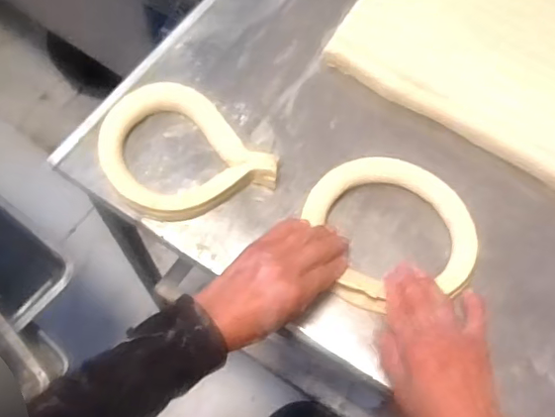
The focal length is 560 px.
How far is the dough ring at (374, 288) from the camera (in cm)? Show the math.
Edges: (301, 219), (473, 219)
True size ≈ 17.2 cm
Apparent size = 473 - 301 = 172 px
Distance from the camera = focal length * true size / apparent size = 560 * 17.2 / 172 = 56.0 cm
